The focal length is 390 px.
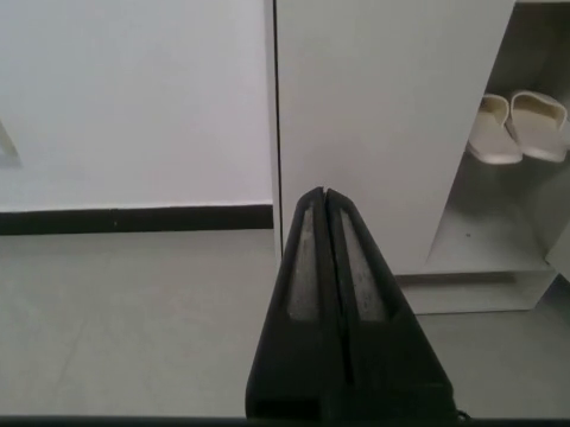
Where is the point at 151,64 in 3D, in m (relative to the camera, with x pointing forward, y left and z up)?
(0.642, 0.217, 0.242)

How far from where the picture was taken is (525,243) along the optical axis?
2.168 ft

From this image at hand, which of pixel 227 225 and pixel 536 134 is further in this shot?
pixel 227 225

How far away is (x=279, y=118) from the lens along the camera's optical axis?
1.382ft

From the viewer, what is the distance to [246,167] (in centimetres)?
77.9

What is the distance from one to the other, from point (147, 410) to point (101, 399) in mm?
91

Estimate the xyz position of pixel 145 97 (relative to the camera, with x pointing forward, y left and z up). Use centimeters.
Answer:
(67.9, 23.9, 19.9)

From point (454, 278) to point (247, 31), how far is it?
57.5 centimetres

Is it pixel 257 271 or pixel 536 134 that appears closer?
pixel 536 134

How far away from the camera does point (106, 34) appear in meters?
0.612

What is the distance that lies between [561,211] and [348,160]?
39.3 centimetres

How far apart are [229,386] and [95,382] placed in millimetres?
217

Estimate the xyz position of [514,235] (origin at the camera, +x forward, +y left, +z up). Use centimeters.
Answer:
(67.5, -40.5, -3.9)

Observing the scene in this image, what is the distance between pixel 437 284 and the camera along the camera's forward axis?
2.421 ft

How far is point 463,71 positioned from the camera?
401 mm

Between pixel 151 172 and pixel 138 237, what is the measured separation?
0.168m

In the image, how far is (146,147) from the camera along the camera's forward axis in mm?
744

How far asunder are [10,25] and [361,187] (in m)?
0.583

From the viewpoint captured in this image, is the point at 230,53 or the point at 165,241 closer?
the point at 230,53

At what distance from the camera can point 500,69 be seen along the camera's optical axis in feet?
2.122

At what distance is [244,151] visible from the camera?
0.754 meters
